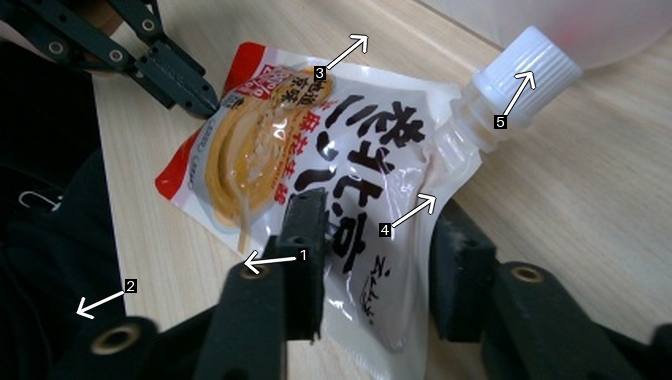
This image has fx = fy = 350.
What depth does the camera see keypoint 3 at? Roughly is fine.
The z-distance from the camera to keypoint 3 is 6 inches.
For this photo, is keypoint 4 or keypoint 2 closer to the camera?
Between keypoint 4 and keypoint 2, the one closer to the camera is keypoint 4.
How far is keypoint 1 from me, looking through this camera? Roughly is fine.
The depth of keypoint 1 is 3 inches.
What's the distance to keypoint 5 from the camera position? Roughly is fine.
The scene depth at keypoint 5 is 3 inches.
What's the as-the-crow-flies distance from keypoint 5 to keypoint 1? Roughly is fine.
The actual distance between keypoint 5 and keypoint 1 is close to 3 inches.
